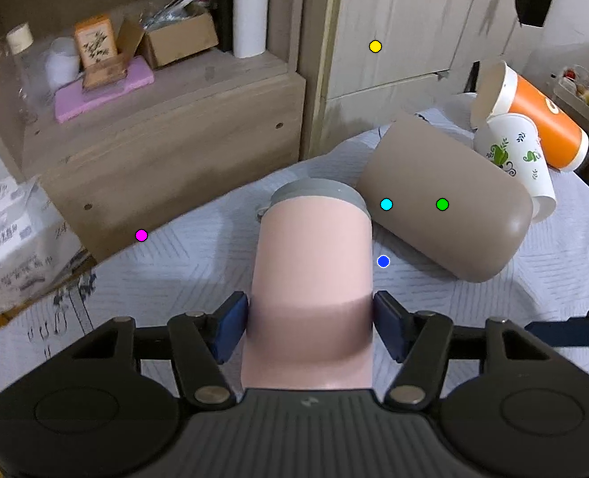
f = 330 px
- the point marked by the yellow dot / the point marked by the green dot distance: 44.6 cm
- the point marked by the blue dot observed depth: 21.3 cm
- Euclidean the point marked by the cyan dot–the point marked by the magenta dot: 48.2 cm
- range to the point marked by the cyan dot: 18.8 cm
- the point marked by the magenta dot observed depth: 54.4 cm
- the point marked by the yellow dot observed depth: 48.5 cm
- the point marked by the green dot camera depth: 17.0 cm
